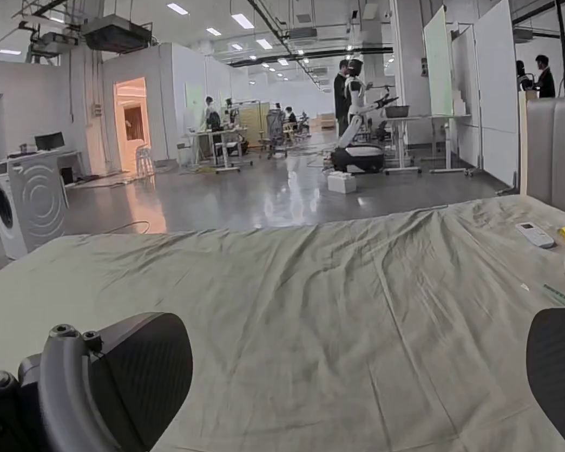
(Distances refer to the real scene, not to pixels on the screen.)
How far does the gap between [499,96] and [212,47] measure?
23.903ft

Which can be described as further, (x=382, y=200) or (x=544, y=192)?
(x=382, y=200)

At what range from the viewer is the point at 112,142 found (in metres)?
6.918

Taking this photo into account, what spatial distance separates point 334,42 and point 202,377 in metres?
7.945

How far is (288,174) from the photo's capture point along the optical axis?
470.2 cm

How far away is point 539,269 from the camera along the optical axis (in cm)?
47.2

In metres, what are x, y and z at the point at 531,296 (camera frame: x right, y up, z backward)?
(0.426, -0.150, -0.418)

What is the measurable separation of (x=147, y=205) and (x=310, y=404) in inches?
162.38

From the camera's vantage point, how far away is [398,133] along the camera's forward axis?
3.739 meters

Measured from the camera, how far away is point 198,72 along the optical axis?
7232 mm

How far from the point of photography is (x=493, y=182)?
2.695m

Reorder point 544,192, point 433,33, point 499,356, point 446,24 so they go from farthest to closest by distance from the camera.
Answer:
1. point 433,33
2. point 446,24
3. point 544,192
4. point 499,356

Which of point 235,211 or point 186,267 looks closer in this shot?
point 186,267

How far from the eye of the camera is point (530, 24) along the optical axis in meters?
5.386

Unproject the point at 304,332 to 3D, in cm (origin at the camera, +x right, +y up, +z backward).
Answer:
(3.1, -18.1, -50.8)

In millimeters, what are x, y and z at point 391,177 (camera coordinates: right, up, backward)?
(1346, 594, -3629)

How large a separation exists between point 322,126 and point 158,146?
13.021ft

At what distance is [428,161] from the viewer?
415.6 cm

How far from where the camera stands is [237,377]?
429mm

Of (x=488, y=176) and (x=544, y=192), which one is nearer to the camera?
(x=544, y=192)

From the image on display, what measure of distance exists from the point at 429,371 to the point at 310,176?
4.047m

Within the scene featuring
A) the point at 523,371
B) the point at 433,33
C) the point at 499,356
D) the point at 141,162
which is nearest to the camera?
the point at 523,371

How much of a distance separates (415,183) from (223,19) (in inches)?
265.71
